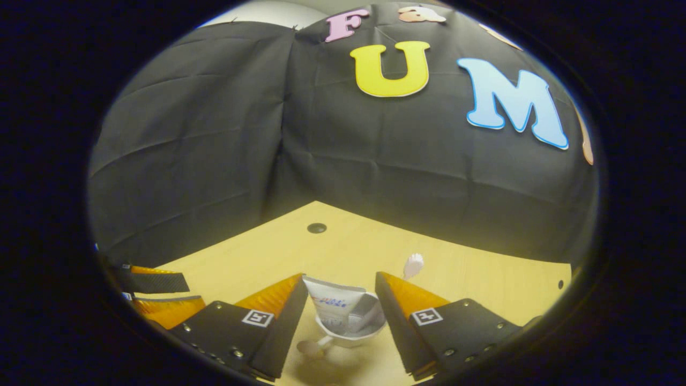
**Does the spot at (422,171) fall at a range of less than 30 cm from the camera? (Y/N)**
N

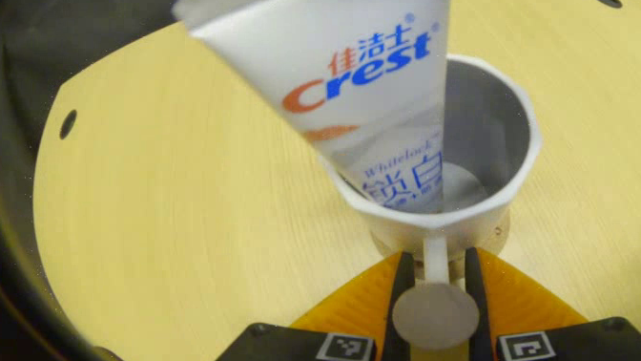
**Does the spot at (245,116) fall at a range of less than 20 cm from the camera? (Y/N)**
N

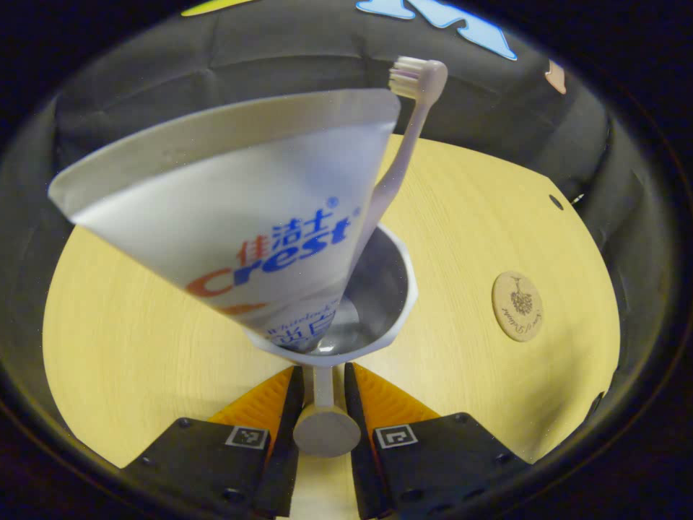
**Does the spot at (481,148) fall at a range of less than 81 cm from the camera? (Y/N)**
Y

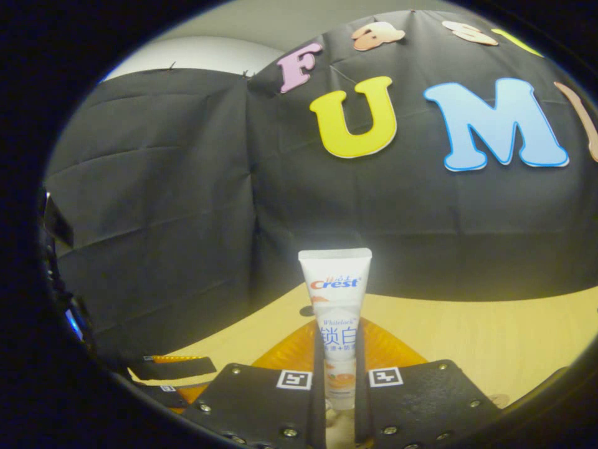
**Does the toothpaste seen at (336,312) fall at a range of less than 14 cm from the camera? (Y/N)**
Y

